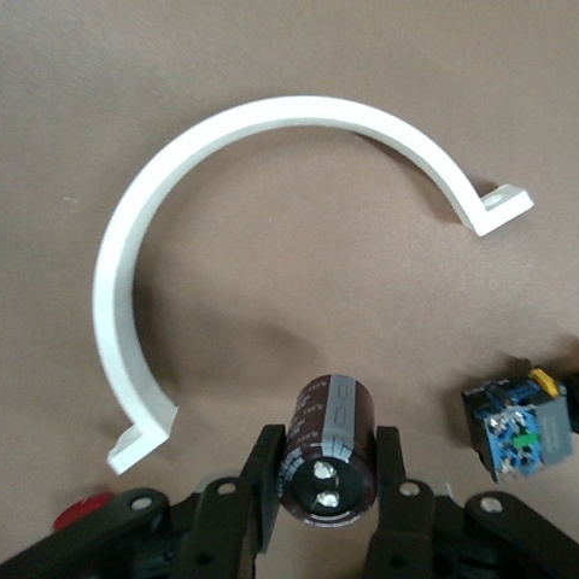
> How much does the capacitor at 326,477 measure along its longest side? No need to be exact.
~5 cm
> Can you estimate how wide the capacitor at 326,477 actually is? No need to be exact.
~3 cm
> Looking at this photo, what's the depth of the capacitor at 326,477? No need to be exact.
~13 cm
